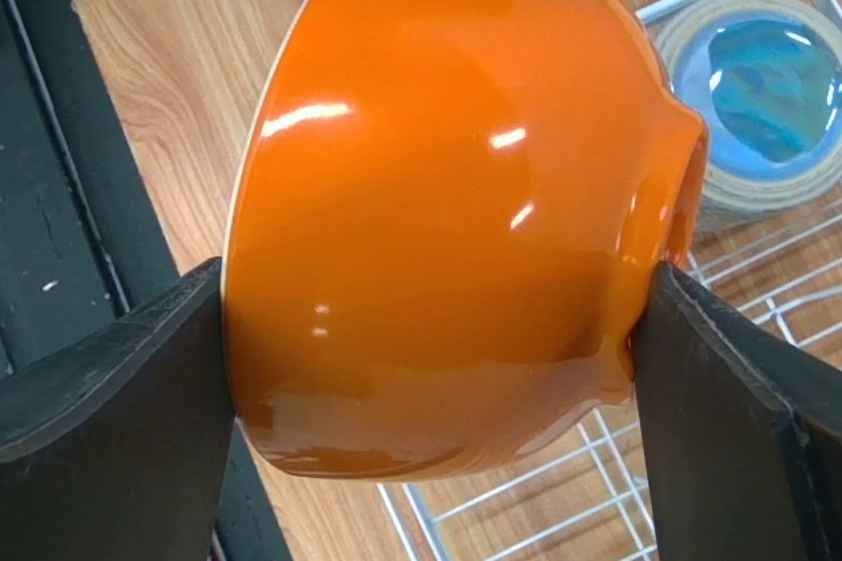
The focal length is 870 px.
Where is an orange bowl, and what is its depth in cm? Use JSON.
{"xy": [453, 162], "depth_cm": 12.1}
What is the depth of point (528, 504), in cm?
44.3
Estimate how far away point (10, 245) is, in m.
0.470
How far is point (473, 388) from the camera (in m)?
0.130
